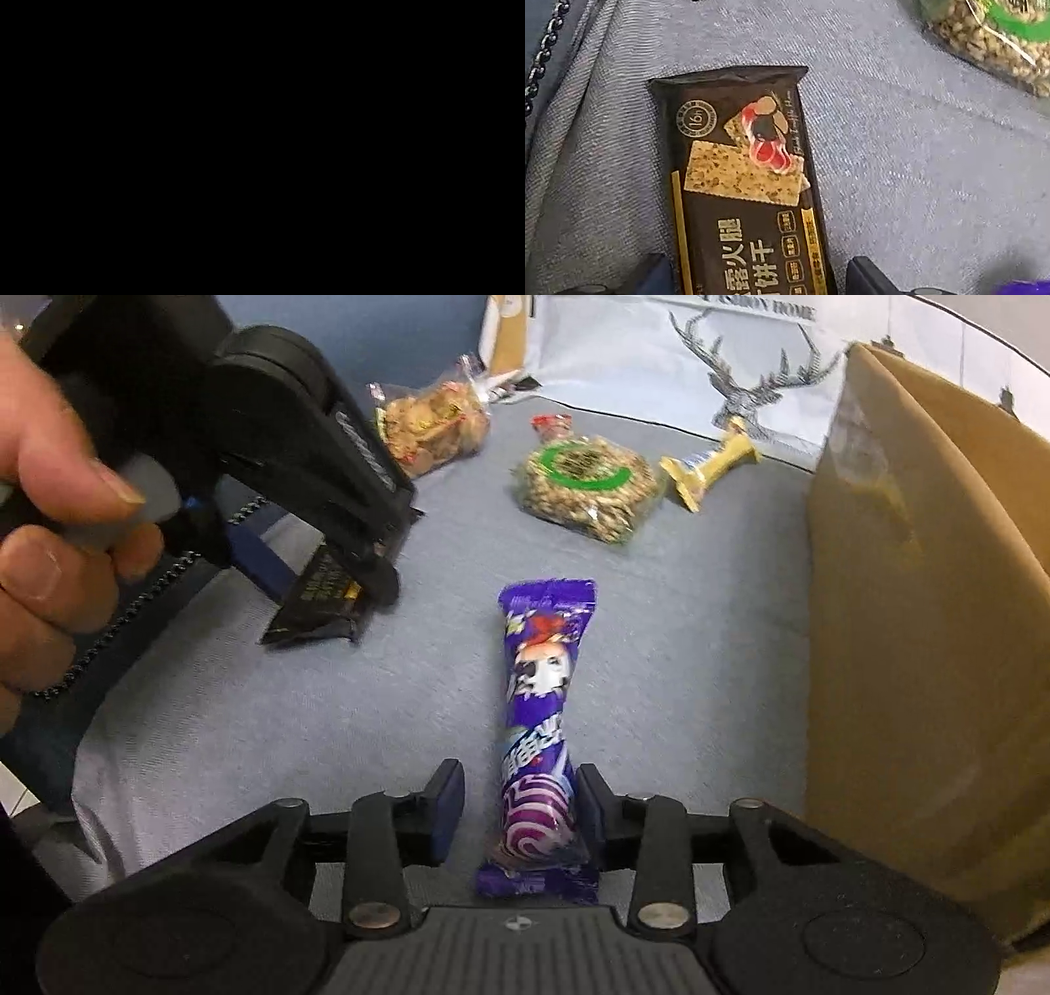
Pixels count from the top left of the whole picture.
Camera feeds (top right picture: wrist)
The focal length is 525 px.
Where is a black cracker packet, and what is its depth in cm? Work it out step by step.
Pixel: (748, 234)
Opposite edges: (677, 245), (823, 224)
Size in pixels = sqrt((823 - 677)^2 + (245 - 224)^2) = 148 px
True size ≈ 4.5 cm
Depth = focal length * true size / size in pixels = 525 * 4.5 / 148 = 16.0 cm
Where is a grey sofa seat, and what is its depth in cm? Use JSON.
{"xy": [954, 179], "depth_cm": 19.2}
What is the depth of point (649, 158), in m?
0.176
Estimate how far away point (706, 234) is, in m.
0.157
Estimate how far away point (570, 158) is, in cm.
16.7
